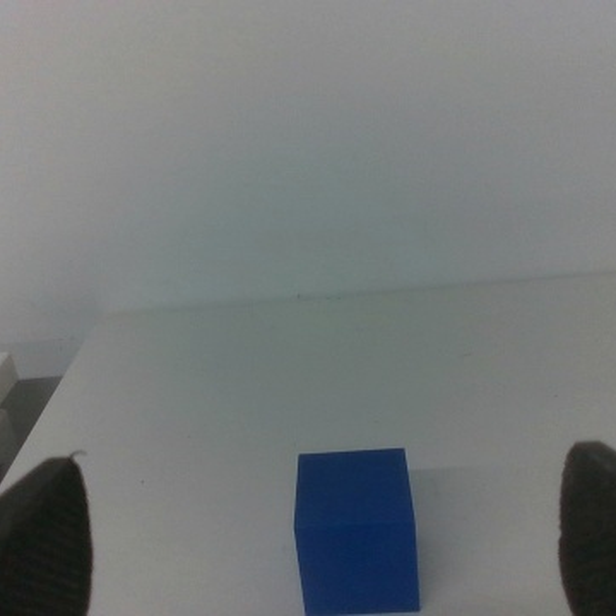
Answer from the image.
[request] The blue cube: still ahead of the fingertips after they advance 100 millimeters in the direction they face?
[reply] yes
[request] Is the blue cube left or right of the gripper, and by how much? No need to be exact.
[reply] Best guess: 19 millimeters to the right.
